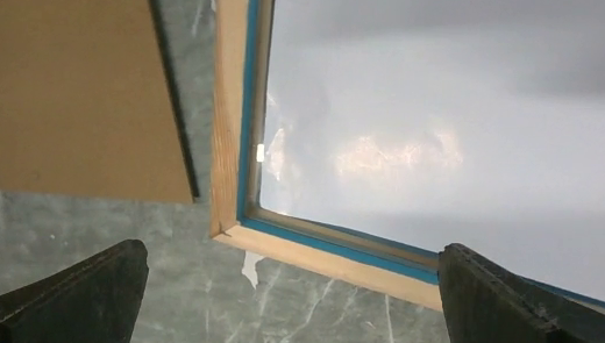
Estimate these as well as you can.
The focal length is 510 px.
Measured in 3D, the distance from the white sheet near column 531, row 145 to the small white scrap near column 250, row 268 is 16.6 cm.
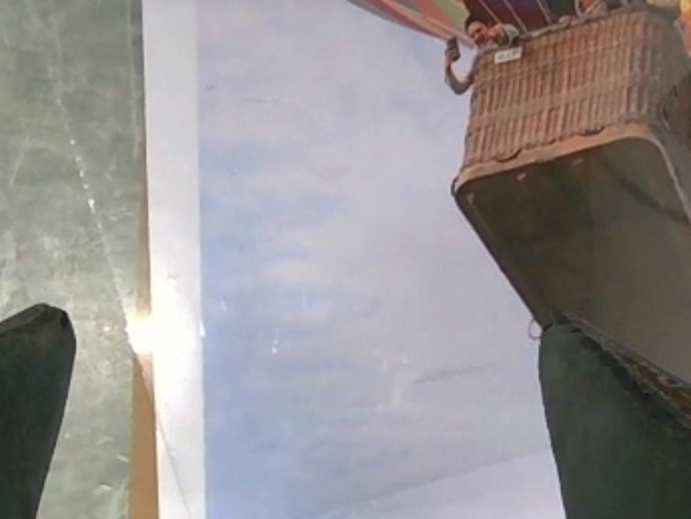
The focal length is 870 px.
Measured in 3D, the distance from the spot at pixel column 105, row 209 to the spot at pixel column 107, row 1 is 6.8 cm.
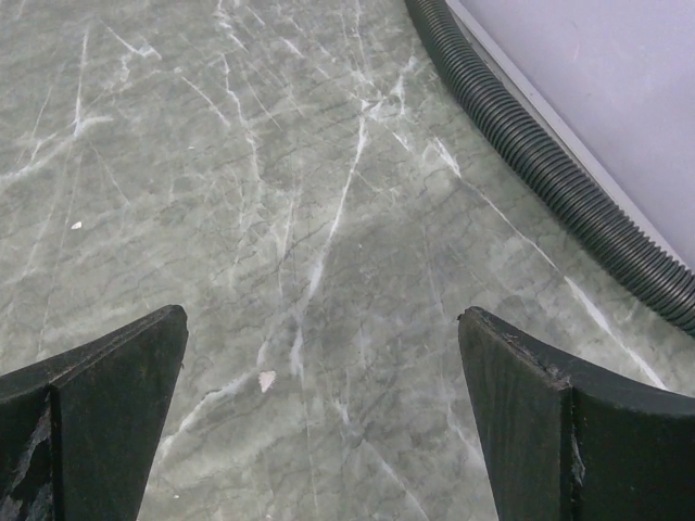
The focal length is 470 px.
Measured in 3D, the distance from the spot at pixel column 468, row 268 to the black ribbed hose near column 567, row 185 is 6.7 cm.
